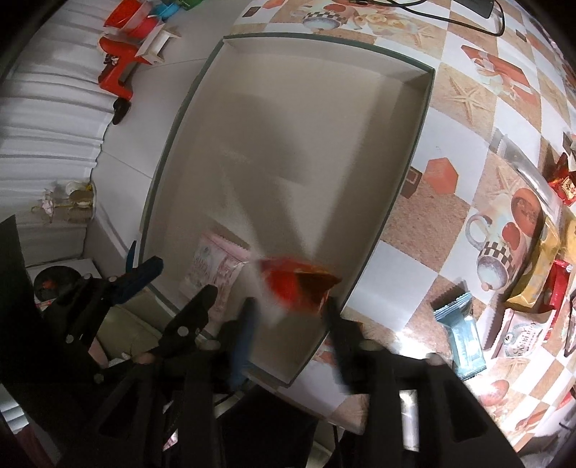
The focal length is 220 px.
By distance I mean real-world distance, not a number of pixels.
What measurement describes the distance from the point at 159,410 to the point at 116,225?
5.404 ft

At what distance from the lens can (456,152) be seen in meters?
0.135

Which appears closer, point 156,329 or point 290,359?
point 290,359

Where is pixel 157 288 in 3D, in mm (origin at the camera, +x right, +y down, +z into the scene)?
(-155, 50, 226)

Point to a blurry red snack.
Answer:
(299, 284)

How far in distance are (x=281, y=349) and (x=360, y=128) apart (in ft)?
0.699

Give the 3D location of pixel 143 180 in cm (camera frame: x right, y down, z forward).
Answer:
(-84.8, -37.6, 105.0)

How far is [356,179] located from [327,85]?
9.4 centimetres

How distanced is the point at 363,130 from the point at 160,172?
7.91 inches

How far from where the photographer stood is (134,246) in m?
1.097

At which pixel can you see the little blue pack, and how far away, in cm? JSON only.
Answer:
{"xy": [461, 335], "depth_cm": 14.6}

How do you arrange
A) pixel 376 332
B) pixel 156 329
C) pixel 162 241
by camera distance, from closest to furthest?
pixel 376 332 → pixel 162 241 → pixel 156 329

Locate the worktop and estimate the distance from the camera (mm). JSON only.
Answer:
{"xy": [450, 187], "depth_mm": 142}

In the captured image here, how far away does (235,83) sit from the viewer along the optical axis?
0.188m

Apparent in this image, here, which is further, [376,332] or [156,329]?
[156,329]

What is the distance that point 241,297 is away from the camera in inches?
8.28

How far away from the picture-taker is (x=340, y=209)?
172 mm

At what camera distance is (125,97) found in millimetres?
1014

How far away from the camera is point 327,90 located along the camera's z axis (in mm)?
161

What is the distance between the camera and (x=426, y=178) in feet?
0.488
